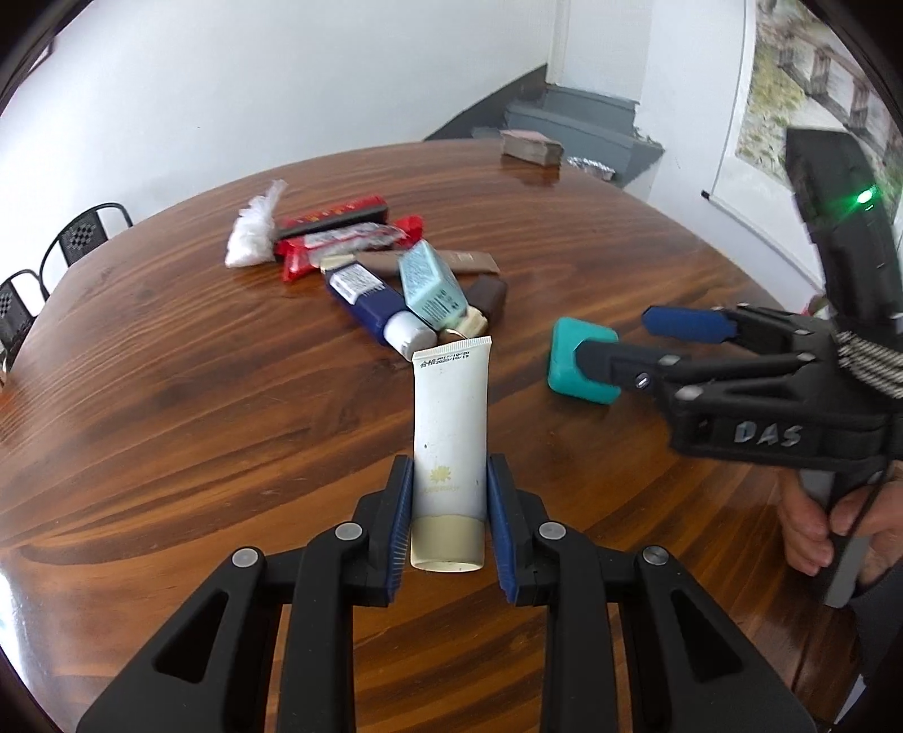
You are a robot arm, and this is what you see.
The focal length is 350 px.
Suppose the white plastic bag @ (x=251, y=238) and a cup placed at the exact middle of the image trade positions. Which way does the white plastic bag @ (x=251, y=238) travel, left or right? right
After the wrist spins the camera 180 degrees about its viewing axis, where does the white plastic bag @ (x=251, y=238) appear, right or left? right
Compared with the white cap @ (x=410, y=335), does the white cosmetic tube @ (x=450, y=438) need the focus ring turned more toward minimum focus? yes
